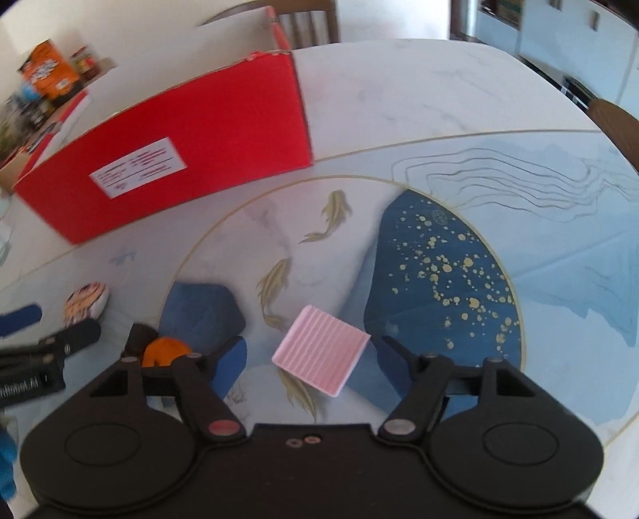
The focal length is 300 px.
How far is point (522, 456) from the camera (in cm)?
3.9
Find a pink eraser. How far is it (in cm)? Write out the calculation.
Position in the image: (320, 350)
Endpoints: (288, 331), (354, 368)
Span in pixels = sqrt((354 - 288)^2 + (368 - 331)^2) = 76 px
True span ≈ 4.3 cm
Distance = focal length * true span / span in pixels = 300 * 4.3 / 76 = 17.0 cm
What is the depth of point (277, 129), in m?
0.200
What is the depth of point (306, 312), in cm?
17.7
